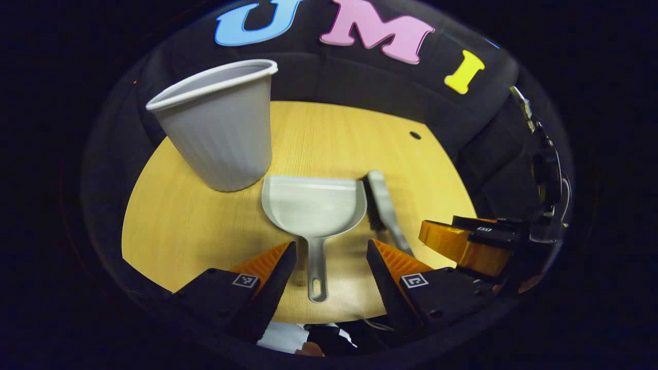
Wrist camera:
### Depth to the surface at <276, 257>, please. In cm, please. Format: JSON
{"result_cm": 12.0}

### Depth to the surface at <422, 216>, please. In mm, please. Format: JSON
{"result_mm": 403}

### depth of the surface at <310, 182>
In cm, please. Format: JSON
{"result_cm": 38.1}

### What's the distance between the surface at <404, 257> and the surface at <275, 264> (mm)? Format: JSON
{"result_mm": 103}

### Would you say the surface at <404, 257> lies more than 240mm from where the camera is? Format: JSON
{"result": false}

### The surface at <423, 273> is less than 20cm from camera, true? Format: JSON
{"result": true}

